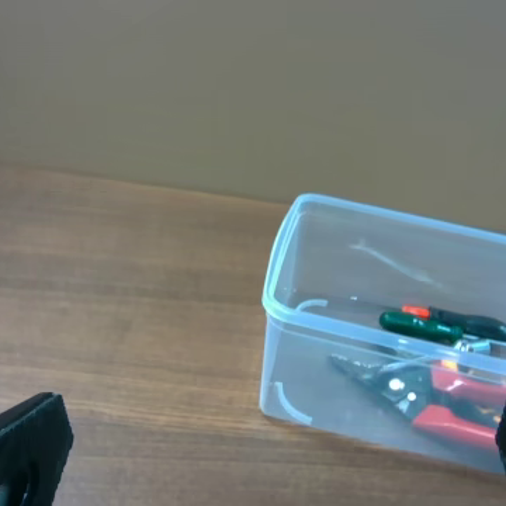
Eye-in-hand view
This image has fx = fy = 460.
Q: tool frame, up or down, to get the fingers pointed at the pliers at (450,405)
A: Down.
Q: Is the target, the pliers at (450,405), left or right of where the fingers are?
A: Right.
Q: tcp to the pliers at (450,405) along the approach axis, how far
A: 14.5 centimeters.
